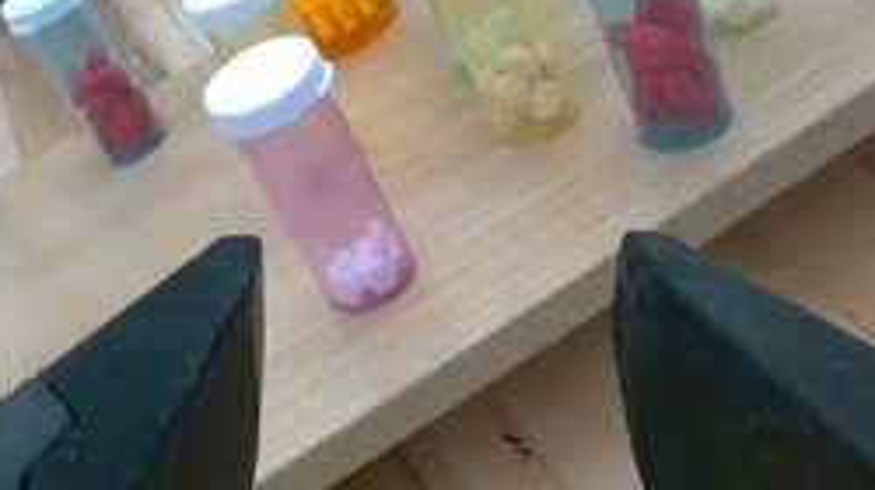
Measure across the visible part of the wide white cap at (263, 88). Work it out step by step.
Physical size ≈ 2.7 cm
Endpoints: (212, 114), (322, 60)
Apparent size = √((322 − 212)² + (114 − 60)²) = 123 px
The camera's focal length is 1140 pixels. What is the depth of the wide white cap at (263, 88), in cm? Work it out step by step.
Depth = focal length × physical size ÷ apparent size = 1140 × 2.7 ÷ 123 = 25.0 cm
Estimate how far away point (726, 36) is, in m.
0.301
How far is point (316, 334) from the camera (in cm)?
27.7
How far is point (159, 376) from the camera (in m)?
0.075
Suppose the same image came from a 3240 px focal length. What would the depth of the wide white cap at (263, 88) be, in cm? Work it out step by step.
Depth = focal length × physical size ÷ apparent size = 3240 × 2.7 ÷ 123 = 71.1 cm
